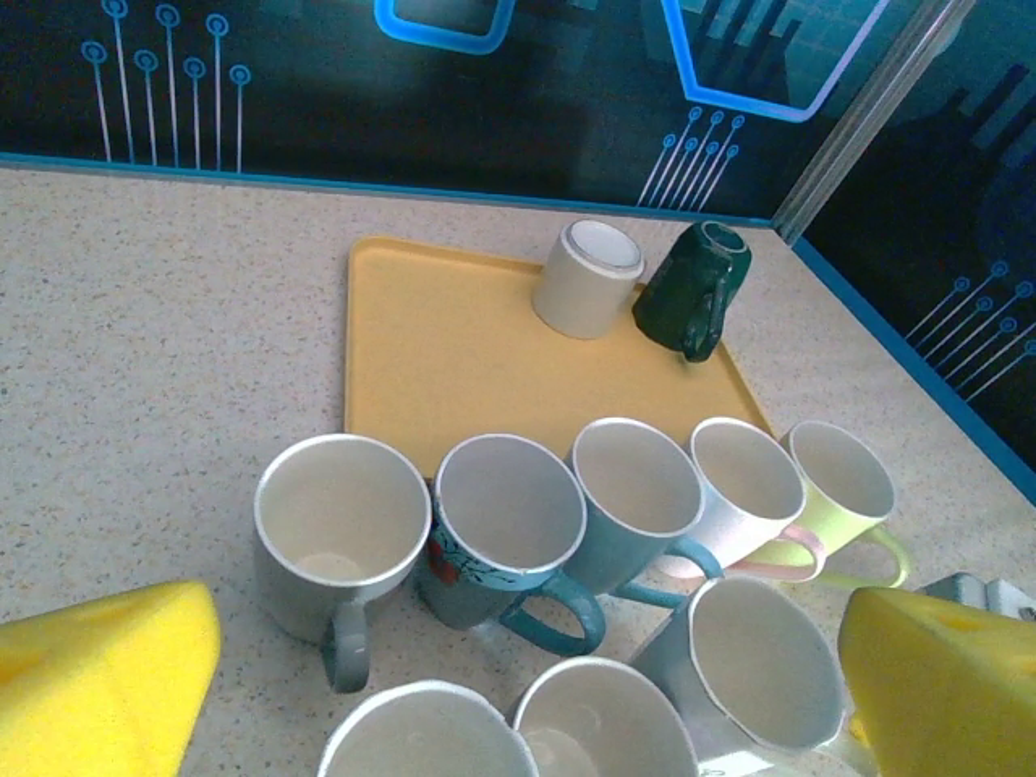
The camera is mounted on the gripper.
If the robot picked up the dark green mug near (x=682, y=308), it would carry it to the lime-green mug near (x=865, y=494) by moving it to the right in the frame.
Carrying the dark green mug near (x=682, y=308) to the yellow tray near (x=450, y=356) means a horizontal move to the left in the frame.
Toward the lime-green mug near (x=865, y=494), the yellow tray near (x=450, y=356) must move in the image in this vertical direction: down.
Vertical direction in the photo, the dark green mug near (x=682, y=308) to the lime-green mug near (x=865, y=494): down.
